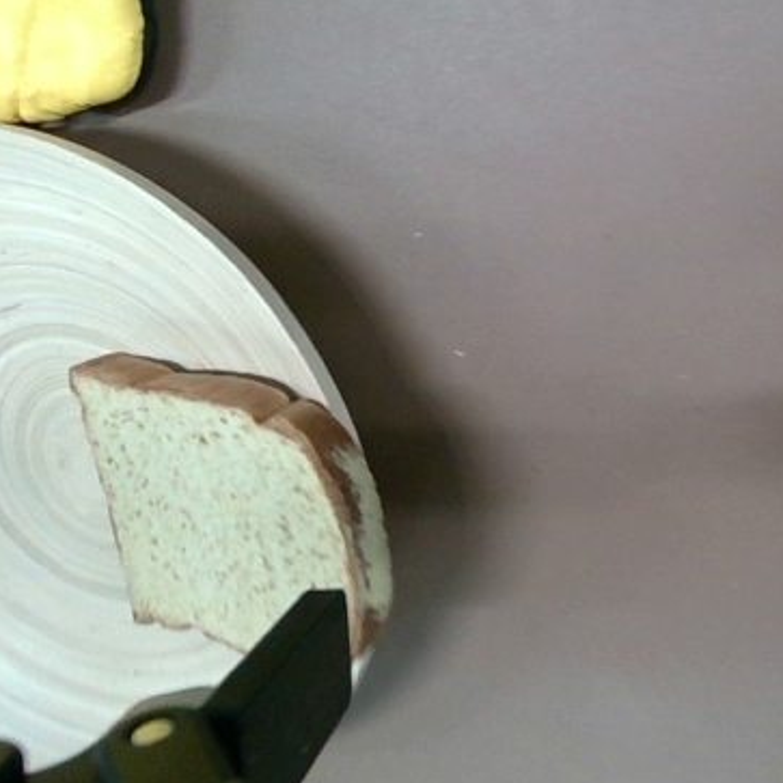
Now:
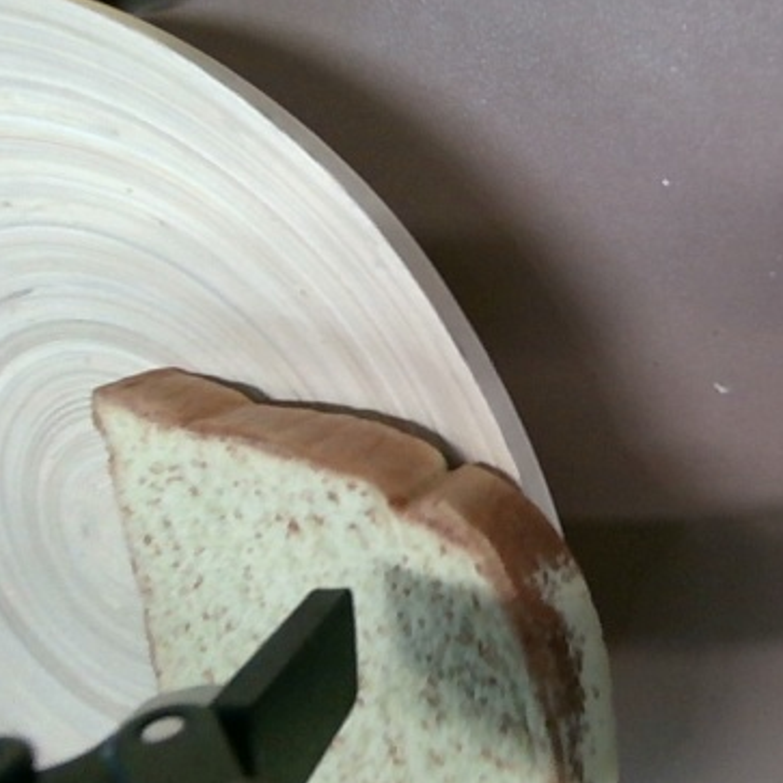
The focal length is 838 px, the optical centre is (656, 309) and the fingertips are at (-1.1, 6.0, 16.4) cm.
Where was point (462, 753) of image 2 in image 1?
[302, 555]
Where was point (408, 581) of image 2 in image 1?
[267, 462]
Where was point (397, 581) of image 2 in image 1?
[261, 463]
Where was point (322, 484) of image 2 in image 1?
[217, 413]
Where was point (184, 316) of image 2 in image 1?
[126, 319]
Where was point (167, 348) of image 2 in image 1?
[115, 340]
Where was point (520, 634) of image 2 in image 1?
[322, 482]
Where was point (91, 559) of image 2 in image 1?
[66, 482]
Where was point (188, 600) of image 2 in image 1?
[139, 495]
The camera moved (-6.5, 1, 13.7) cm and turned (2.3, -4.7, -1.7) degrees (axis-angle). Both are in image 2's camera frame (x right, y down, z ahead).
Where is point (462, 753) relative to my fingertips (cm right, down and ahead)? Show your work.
Match in image 1: (302, 555)
Lens distortion: small
With the camera's turn undone = (302, 555) rotated by (-2.3, 4.7, 1.7) degrees = (369, 574)
Parallax in y = 574 − 753 = -179 px
Pixels from centre = 574 − 309 = 265 px
Depth = (focal length × move down − pixels from centre × move ahead) / parallax = (838 × 1 − 265 × 13.7) / (-179) = (838 − 3630.5) / (-179) = -2792.5 / (-179) = 15.6 cm
Right of the camera ≈ -3.7 cm
Down from the camera ≈ 8.4 cm
Offset = (right, down, depth) − fingertips = (-3.7, 8.4, 15.6) − (-1.1, 6.0, 16.4) = (-2.6, 2.4, -0.8) cm
If I closed now, would that point be between the fingertips? no
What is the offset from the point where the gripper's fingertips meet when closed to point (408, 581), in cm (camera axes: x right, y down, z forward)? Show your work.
Match in image 1: (267, 462)
Lens distortion: small
With the camera's turn undone = (267, 462) rotated by (-2.3, 4.7, 1.7) degrees = (340, 481)
Parallax in y = 481 − 581 = -100 px
Pixels from centre = 481 − 309 = 172 px
Depth = (focal length × move down − pixels from centre × move ahead) / parallax = (838 × 1 − 172 × 13.7) / (-100) = (838 − 2356.4) / (-100) = -1518.4 / (-100) = 15.2 cm
Right of the camera = (x − centre x) × depth / focal length = (408 − 656) × 15.2 / 838 = -4.5 cm
Down from the camera = (y − centre y) × depth / focal length = (581 − 309) × 15.2 / 838 = 4.9 cm
Offset = (right, down, depth) − fingertips = (-4.5, 4.9, 15.2) − (-1.1, 6.0, 16.4) = (-3.4, -1.1, -1.2) cm
If I closed now, would that point be between the fingertips? maybe
